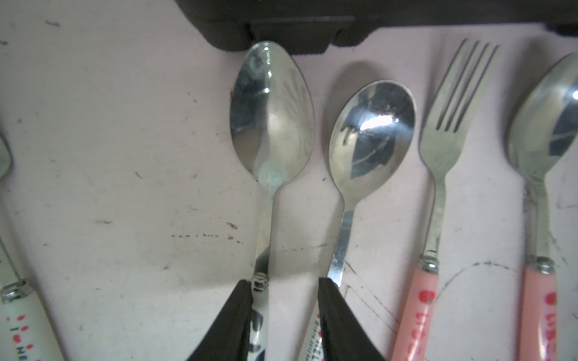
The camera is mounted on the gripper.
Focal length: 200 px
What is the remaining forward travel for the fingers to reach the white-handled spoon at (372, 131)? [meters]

0.025

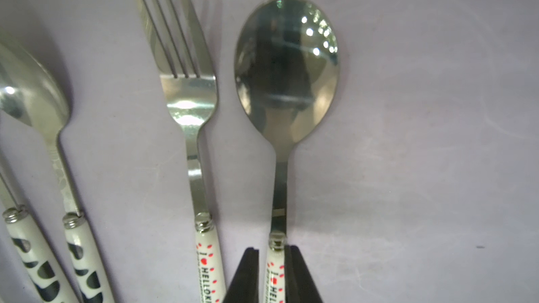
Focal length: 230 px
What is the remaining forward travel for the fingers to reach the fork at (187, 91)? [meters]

0.028

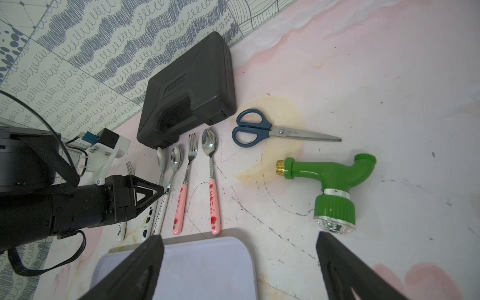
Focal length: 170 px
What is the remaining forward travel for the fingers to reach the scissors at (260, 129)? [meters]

0.199

